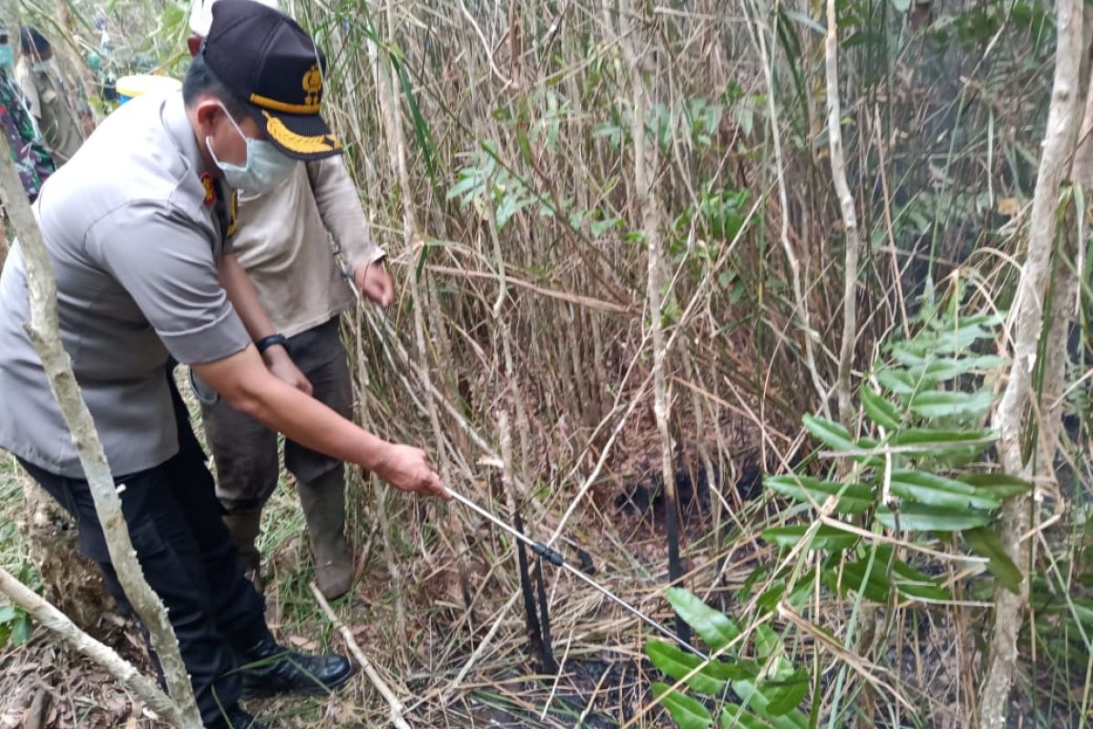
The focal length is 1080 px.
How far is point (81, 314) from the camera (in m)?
1.869
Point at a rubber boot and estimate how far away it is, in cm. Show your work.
Location: (328, 531)
Opposite edges: (322, 475), (335, 597)
Size in the image = √((335 − 322)² + (597 − 475)²) = 123 px
Real size ≈ 29.4 cm
Depth = focal length × real size ÷ size in the image = 1080 × 29.4 ÷ 123 = 258.1 cm
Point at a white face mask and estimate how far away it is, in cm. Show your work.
Location: (255, 165)
Opposite edges: (206, 141), (285, 179)
Size in the image = √((285 − 206)² + (179 − 141)²) = 88 px
Real size ≈ 15.7 cm
Depth = focal length × real size ÷ size in the image = 1080 × 15.7 ÷ 88 = 192.7 cm
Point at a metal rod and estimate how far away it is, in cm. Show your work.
Location: (575, 571)
Opposite edges: (448, 488), (709, 657)
Size in the image = √((709 − 448)² + (657 − 488)²) = 311 px
Real size ≈ 58.8 cm
Depth = focal length × real size ÷ size in the image = 1080 × 58.8 ÷ 311 = 204.2 cm
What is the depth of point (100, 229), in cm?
173.6
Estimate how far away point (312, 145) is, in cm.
188.2
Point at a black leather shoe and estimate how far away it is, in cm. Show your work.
Location: (291, 672)
Opposite edges: (239, 669), (352, 674)
Size in the image = √((352 − 239)² + (674 − 669)²) = 113 px
Real size ≈ 25.0 cm
Depth = focal length × real size ÷ size in the image = 1080 × 25.0 ÷ 113 = 238.9 cm
